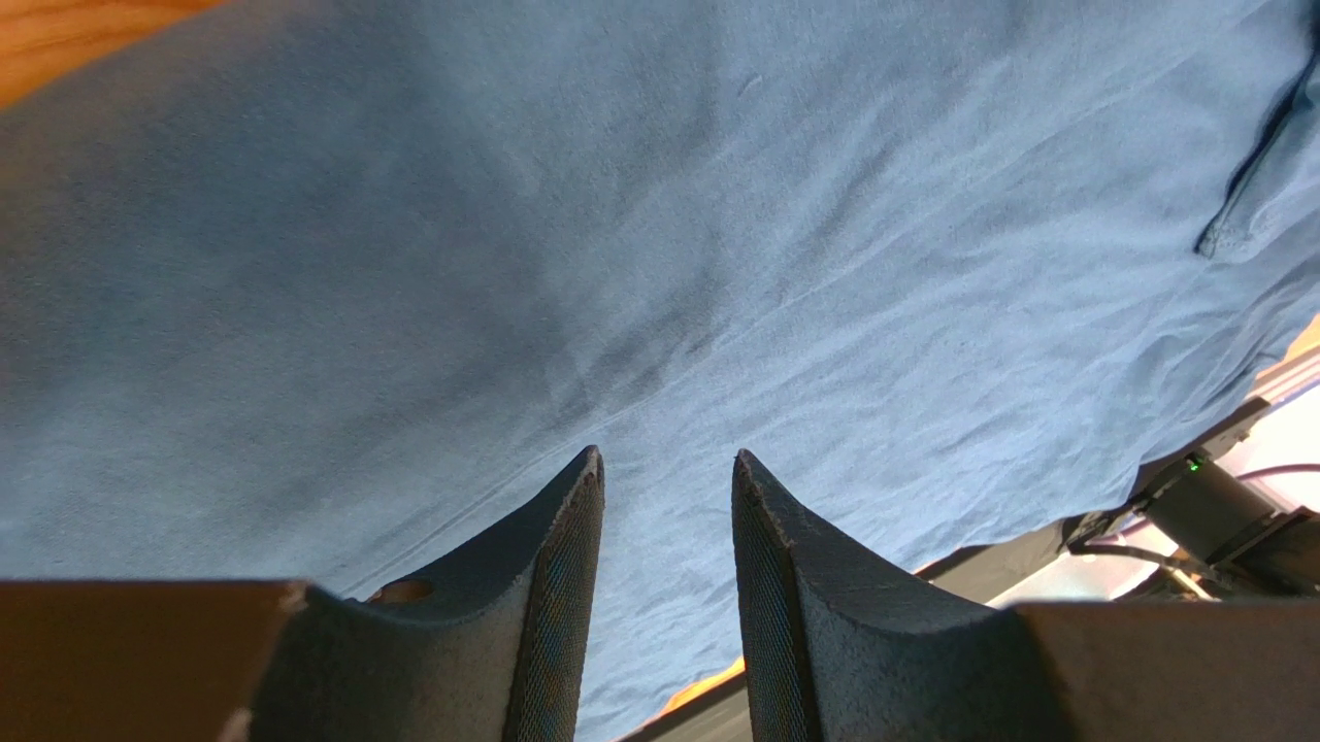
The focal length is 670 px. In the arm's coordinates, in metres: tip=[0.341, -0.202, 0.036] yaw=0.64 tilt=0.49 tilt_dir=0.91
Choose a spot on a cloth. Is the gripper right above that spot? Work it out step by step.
Cloth: at (433, 240)
Spot straight below the gripper: (613, 382)
Offset right in the image ≈ -0.033 m
Offset up in the image ≈ 0.051 m
Image right, in the arm's axes = (cos(yaw), sin(yaw)) = (cos(0.64), sin(0.64)) = (0.802, 0.597)
Image up, in the arm's axes = (-sin(yaw), cos(yaw)) = (-0.597, 0.802)
Move = offset right × image right + offset up × image up = -0.033 × (0.802, 0.597) + 0.051 × (-0.597, 0.802) = (-0.057, 0.021) m
Target = tip + move = (0.341, -0.202) + (-0.057, 0.021) = (0.284, -0.181) m
Length of the move = √((-0.057)² + 0.021²) = 0.061 m
Lined up (within 0.02 m)? 0.061 ≥ 0.02, so no
